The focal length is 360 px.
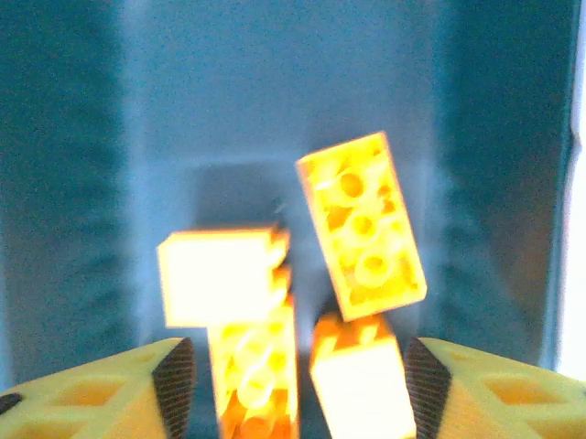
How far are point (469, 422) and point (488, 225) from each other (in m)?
0.07

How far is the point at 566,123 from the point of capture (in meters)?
0.09

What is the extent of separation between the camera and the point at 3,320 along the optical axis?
4.41 inches

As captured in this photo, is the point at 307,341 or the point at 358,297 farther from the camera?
the point at 307,341

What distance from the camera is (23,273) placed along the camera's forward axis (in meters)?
0.12

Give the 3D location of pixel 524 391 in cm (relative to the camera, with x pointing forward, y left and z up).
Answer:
(6.8, -4.4, -3.3)

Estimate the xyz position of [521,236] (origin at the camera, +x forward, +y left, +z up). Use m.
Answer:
(0.101, -0.065, -0.004)

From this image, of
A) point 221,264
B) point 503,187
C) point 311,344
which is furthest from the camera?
point 311,344

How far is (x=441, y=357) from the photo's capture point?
0.08m

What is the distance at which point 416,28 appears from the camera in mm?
144

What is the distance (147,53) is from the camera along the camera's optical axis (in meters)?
0.15

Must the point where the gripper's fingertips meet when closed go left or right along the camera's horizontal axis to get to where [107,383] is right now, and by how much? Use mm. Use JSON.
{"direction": "left", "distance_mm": 38}

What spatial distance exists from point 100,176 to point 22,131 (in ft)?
0.12

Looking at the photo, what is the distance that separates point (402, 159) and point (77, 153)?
13.2 centimetres

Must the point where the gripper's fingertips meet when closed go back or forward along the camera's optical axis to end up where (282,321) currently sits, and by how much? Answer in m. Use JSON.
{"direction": "forward", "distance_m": 0.048}

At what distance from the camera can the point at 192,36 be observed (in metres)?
0.15

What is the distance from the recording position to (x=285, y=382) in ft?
0.48

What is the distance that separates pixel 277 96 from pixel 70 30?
3.22 inches

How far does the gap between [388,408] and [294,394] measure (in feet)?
0.12

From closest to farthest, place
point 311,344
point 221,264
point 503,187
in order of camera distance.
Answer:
point 503,187
point 221,264
point 311,344

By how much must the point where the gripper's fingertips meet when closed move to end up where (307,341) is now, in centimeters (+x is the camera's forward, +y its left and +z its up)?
(7.3, -0.5, -2.0)

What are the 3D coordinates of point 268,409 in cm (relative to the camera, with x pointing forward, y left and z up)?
(14.7, 1.1, -7.7)

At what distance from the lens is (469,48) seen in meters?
0.12

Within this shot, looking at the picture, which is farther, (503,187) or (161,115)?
(161,115)

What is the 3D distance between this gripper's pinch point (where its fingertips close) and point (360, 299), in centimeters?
5.3

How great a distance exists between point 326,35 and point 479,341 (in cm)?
13.2
